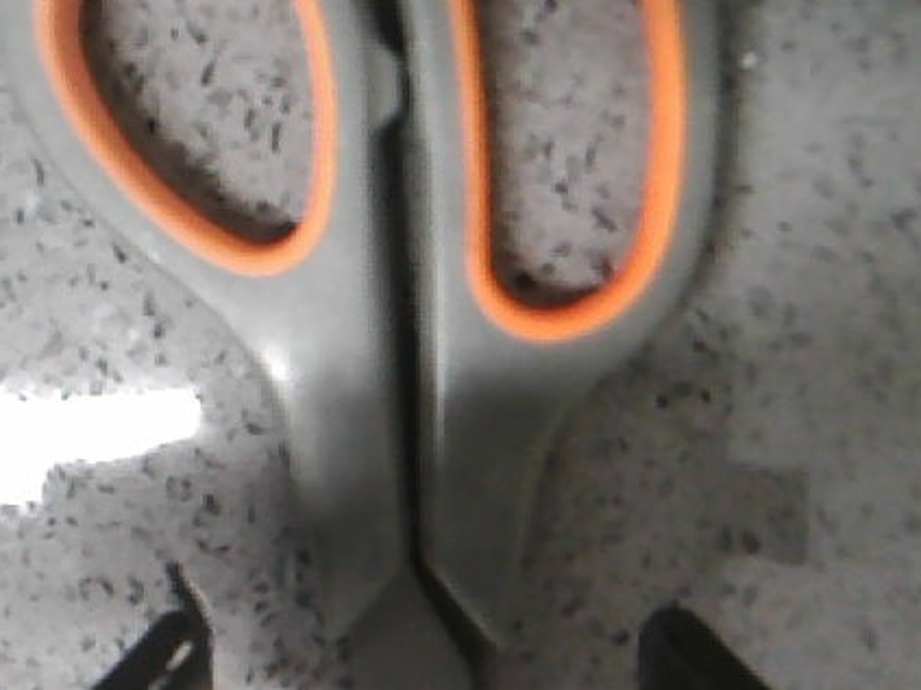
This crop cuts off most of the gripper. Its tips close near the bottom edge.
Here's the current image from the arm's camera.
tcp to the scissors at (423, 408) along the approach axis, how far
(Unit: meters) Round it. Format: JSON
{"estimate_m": 0.02}
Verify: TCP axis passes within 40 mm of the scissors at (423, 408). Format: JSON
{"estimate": true}
